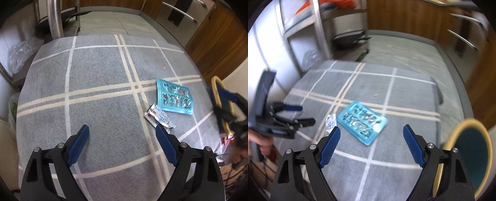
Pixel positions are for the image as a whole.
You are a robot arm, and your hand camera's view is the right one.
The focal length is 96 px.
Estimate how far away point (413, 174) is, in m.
0.128
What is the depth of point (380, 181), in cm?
12.8
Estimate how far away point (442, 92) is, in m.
0.537
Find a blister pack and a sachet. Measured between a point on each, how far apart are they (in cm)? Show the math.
Blister pack: pixel (362, 122), depth ~ 19.2 cm
Sachet: pixel (331, 122), depth ~ 19.8 cm
Gap across the image ~ 7.4 cm
Depth gap = 19.8 - 19.2 = 0.6 cm
Total distance = sqrt(gap across the image**2 + depth gap**2) = sqrt(7.4**2 + 0.6**2) = 7.4 cm
